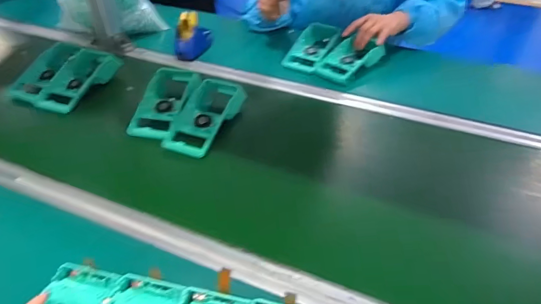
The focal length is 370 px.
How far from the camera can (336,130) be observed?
92.6cm

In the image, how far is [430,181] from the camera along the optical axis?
0.823 metres

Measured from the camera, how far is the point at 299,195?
0.942m

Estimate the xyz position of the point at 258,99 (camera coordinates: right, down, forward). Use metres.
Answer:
(-0.027, -0.121, 0.835)

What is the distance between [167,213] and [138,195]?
0.077m

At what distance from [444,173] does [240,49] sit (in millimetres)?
583

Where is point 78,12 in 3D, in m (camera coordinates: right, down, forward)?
(-0.478, -0.348, 0.911)

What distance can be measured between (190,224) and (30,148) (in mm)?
374

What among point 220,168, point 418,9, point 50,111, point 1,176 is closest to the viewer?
point 1,176

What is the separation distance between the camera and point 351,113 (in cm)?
90.5

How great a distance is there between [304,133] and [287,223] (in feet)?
0.765

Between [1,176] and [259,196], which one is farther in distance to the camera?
[259,196]

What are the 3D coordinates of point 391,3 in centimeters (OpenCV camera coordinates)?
(32.2, -39.5, 96.9)

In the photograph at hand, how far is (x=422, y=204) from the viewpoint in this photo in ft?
2.743

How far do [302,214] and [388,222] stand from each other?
0.213 m

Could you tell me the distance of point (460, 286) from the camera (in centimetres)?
76.1

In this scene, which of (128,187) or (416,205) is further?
(416,205)

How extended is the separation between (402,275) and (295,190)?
1.054 feet

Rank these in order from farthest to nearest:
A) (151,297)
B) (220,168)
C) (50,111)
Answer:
1. (220,168)
2. (50,111)
3. (151,297)

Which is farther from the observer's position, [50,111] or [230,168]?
[230,168]

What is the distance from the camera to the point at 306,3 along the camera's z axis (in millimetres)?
1011

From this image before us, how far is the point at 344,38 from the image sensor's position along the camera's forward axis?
0.892 meters

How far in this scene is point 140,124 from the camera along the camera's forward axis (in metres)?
0.695
